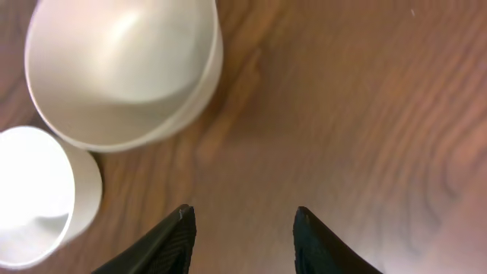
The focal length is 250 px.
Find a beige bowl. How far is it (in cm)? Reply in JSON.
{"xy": [122, 68], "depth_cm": 25.4}
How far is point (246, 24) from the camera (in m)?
0.229
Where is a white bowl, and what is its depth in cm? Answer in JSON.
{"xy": [38, 199], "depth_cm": 26.2}
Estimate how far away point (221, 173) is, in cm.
22.2
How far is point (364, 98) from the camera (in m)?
0.201
